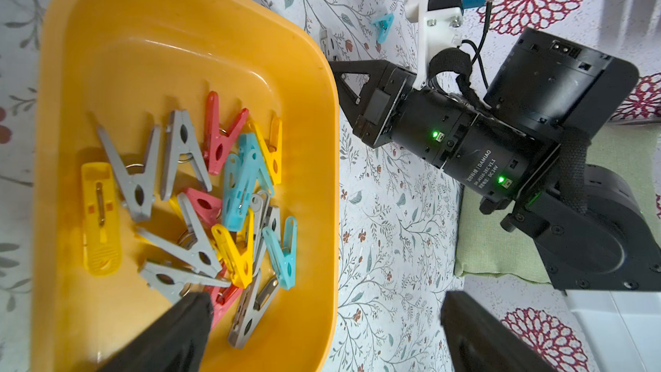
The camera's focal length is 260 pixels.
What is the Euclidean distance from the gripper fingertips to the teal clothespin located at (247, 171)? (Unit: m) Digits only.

0.128

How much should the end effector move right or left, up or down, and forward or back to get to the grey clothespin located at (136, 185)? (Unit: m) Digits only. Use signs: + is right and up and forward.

[-0.116, 0.006, 0.068]

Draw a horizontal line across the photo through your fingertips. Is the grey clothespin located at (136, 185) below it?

no

